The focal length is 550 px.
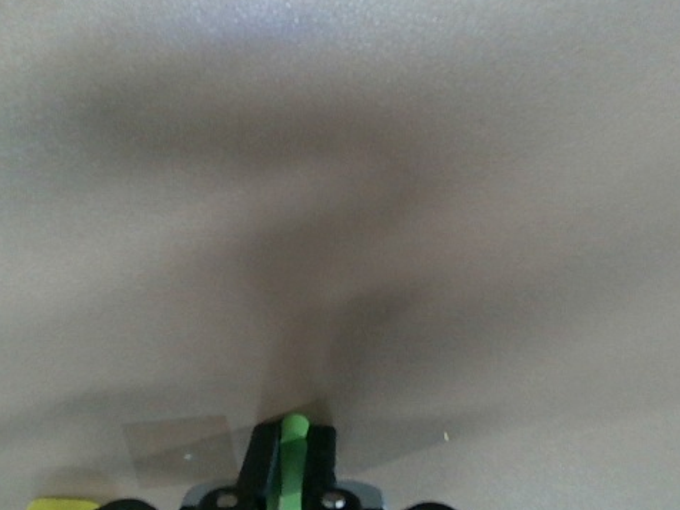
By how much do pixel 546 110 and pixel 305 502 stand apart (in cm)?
10.5

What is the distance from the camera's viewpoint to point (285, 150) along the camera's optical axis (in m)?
0.130

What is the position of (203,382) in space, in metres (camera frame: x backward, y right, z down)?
(-0.150, -0.037, 0.035)

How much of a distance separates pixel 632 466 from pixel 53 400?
6.68 inches

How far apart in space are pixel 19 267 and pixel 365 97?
0.313ft

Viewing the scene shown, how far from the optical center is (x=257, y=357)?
0.148 metres

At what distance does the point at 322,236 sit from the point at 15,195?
7.4cm

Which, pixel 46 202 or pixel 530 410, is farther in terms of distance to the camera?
pixel 530 410

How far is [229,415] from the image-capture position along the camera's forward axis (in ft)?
0.505

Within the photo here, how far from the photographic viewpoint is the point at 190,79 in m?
0.123

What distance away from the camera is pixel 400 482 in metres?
0.165

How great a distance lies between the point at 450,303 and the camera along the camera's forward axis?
14.5cm

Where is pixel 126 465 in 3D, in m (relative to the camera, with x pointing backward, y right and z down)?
(-0.159, -0.062, 0.061)

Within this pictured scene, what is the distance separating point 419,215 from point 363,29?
4.5cm

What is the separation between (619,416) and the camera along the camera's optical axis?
0.160 meters

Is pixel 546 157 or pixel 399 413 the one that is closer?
pixel 546 157

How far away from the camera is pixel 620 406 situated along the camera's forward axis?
0.520ft

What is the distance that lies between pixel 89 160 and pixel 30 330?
0.163ft

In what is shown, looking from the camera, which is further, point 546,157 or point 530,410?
point 530,410

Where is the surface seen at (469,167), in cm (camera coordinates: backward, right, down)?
(-13.3, 3.1, -2.1)

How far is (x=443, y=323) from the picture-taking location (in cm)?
14.7
